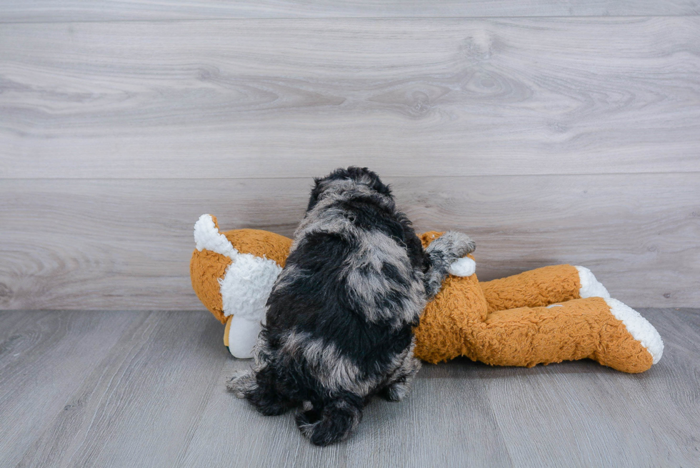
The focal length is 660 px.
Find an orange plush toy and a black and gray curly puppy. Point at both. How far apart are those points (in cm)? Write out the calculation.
Orange plush toy: pixel (451, 314), depth ≈ 81.2 cm
Black and gray curly puppy: pixel (346, 309), depth ≈ 70.7 cm
Gap across the image ≈ 13.1 cm
Depth gap = 81.2 - 70.7 = 10.5 cm
Straight-line distance = √(gap across the image² + depth gap²) = √(13.1² + 10.5²) = 16.8 cm
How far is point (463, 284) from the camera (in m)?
0.826
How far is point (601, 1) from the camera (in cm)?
88.8
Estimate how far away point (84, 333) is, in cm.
95.1
